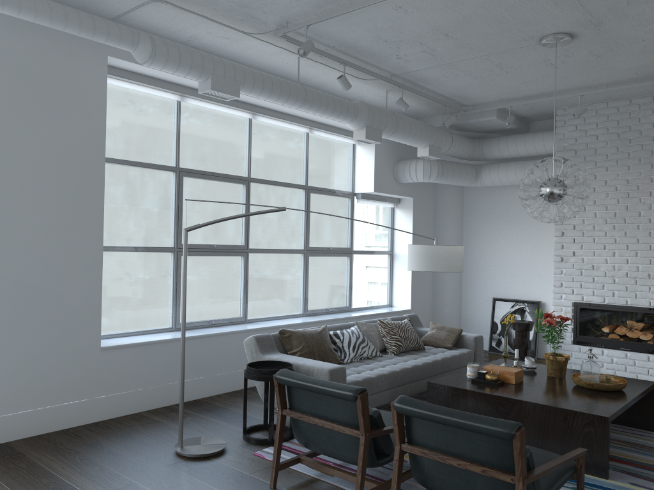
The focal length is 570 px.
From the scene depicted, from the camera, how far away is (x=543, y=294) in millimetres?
7643

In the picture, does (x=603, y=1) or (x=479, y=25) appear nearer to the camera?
(x=603, y=1)

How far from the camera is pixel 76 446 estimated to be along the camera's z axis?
3.94 m

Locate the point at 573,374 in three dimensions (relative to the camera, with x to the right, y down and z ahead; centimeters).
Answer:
(194, 102, 447)

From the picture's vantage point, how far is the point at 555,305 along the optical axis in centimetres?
695

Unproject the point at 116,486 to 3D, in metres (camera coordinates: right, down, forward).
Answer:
(-1.23, 1.42, 3.32)

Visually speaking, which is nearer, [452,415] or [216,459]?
[452,415]

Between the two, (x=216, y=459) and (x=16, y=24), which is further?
(x=16, y=24)

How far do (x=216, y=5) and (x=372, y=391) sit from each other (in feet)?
10.5

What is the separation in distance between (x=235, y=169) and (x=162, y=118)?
377cm

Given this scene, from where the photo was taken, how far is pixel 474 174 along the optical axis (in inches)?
305

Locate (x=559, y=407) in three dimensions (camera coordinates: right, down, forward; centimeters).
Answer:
(154, 108, 375)

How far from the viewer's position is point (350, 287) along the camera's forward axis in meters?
7.45

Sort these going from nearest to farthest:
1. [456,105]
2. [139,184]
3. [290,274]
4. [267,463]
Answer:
1. [267,463]
2. [456,105]
3. [139,184]
4. [290,274]

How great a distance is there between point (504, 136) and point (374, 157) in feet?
6.02

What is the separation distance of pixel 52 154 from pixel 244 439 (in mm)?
2555

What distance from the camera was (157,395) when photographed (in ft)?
16.1

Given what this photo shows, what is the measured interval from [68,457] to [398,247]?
535cm

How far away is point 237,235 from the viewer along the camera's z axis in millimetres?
23365

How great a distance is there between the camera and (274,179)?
82.2 ft

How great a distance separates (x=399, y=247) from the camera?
8.12 metres

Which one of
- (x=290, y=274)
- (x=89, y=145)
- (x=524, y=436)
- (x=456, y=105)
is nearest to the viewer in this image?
(x=524, y=436)

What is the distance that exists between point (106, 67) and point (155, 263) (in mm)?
15792
